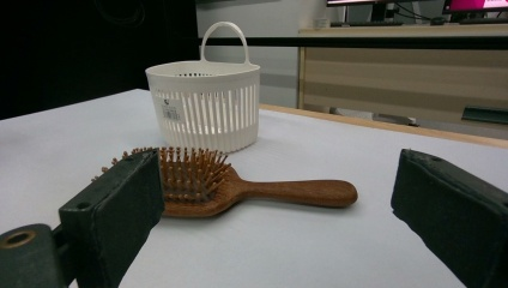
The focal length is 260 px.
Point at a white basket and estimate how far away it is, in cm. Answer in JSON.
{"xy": [205, 93], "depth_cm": 29.5}
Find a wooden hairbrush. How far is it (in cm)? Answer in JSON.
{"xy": [204, 185], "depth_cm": 23.0}
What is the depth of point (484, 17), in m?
1.24
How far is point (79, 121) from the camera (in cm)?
47.9
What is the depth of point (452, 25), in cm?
117.9
